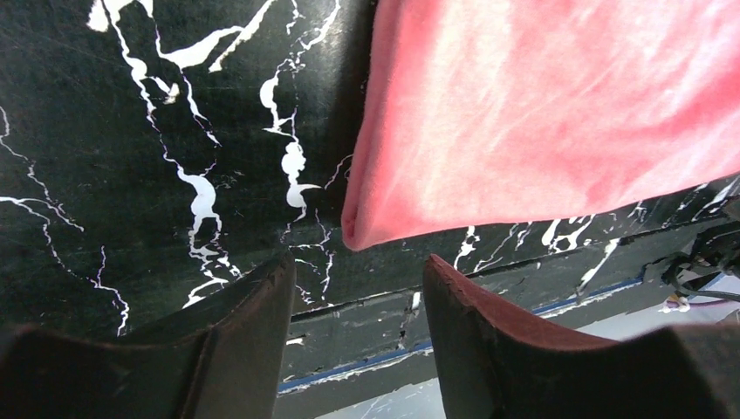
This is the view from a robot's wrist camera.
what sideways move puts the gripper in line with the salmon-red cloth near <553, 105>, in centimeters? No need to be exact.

8 right

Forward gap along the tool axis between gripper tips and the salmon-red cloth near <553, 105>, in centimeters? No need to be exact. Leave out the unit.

4

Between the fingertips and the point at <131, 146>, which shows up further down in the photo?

the fingertips

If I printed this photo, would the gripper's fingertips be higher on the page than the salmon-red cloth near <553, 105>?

no

